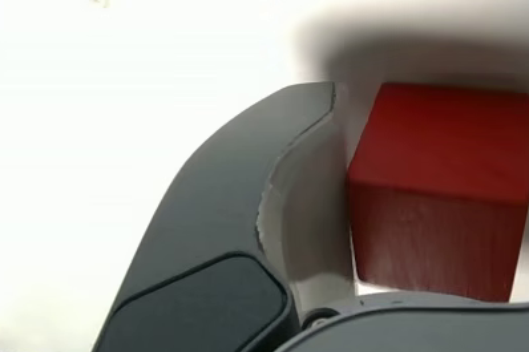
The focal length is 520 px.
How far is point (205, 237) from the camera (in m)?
0.078
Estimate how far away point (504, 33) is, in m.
0.126
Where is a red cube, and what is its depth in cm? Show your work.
Location: (440, 168)
Endpoints: (349, 177), (528, 200)
Size in the image = √((528 − 349)² + (200 − 177)²) = 180 px
True size ≈ 3.8 cm
Distance from the camera = focal length × true size / size in the image = 520 × 3.8 / 180 = 11.0 cm
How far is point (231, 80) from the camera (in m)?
0.160
